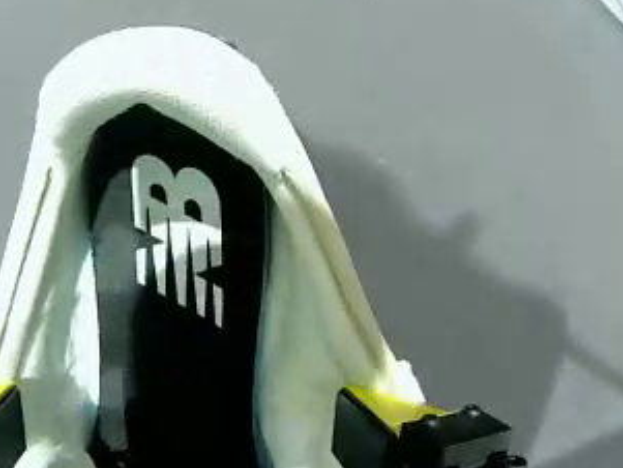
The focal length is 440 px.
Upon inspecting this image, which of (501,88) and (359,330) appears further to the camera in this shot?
(501,88)

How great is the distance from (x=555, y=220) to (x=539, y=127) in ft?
0.167

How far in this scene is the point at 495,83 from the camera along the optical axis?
0.704 feet

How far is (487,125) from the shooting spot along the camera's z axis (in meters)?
0.212

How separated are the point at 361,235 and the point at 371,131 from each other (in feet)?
0.157

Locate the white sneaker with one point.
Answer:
(174, 183)

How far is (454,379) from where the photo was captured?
8.00 inches

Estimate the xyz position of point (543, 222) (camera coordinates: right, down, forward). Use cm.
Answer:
(12.9, -0.6, 21.6)

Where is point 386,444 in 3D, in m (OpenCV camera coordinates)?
(0.017, 0.041, 0.080)

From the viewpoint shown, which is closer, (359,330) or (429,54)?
(359,330)

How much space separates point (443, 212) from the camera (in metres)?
0.205

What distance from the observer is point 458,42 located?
0.212m

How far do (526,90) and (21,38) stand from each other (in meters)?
0.272

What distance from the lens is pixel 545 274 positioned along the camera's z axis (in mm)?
216

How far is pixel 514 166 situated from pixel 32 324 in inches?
8.80

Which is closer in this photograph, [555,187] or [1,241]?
[1,241]

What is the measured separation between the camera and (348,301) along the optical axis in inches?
3.96

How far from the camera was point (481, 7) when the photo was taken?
0.217 meters
